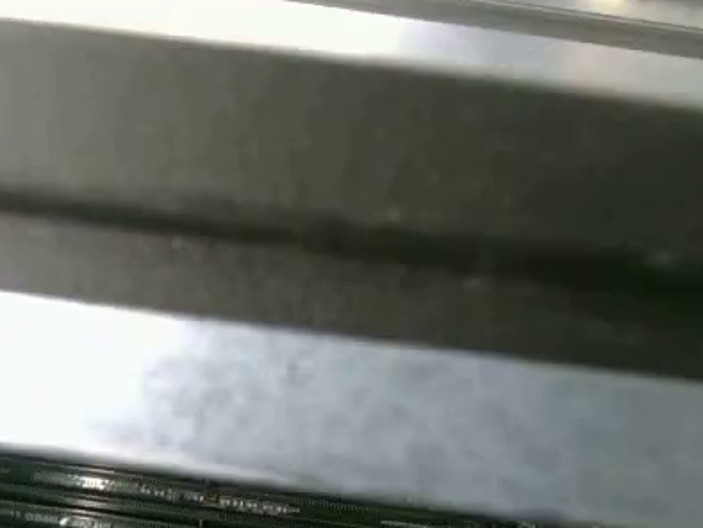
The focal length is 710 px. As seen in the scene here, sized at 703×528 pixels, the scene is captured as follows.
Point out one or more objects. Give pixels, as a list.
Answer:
- open computer case wall (314,127)

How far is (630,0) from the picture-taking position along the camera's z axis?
0.767 ft

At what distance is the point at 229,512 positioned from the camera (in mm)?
167

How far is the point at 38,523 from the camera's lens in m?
0.163

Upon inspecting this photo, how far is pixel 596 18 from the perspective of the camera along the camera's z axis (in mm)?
232
